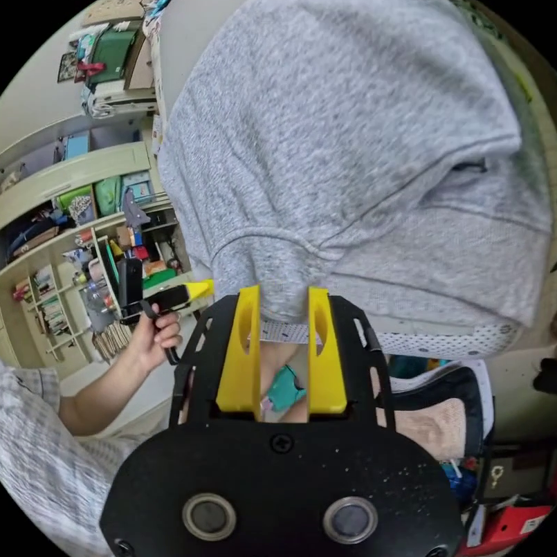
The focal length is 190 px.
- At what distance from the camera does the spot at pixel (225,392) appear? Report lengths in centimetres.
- around 6.1 centimetres
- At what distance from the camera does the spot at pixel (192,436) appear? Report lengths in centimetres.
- around 4.2 centimetres
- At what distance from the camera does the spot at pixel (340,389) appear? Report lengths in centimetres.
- around 6.0 centimetres
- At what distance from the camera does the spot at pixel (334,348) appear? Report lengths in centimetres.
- around 7.6 centimetres
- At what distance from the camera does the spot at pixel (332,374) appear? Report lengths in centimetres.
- around 6.6 centimetres
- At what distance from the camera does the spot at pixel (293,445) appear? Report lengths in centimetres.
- around 4.0 centimetres
